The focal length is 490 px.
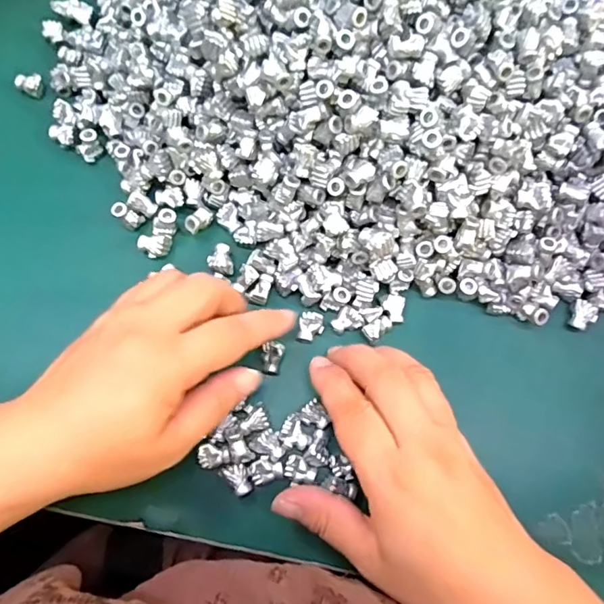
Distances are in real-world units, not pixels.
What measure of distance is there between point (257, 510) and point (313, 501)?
0.142 ft

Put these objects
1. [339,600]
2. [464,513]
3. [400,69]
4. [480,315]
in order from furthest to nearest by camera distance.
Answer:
[480,315]
[400,69]
[464,513]
[339,600]

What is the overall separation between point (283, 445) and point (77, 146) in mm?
222

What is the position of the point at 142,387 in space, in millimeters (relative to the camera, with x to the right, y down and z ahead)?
(-67, 36, 206)

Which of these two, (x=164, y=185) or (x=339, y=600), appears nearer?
(x=339, y=600)

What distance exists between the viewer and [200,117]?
28.7 centimetres

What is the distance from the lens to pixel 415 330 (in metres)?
0.288

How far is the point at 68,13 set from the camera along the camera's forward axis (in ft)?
1.105

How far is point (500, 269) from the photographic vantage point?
0.919 ft

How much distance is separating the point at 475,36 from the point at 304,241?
0.477ft

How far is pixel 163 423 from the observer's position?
21.9 cm

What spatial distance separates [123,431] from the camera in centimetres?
20.9

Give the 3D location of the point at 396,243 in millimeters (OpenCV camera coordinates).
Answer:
(54, -33, 279)

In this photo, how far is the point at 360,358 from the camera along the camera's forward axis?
25.4cm

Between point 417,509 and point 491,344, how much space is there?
0.121 metres

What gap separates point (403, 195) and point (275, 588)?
0.195 meters

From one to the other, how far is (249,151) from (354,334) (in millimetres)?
121

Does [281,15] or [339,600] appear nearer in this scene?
[339,600]

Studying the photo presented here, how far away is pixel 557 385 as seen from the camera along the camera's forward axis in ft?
0.938

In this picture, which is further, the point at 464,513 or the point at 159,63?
the point at 159,63

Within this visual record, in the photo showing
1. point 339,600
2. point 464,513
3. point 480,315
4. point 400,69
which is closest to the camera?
point 339,600

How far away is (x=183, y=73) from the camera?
290 mm

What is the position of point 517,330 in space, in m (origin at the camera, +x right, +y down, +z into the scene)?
(0.128, 0.017, 0.294)
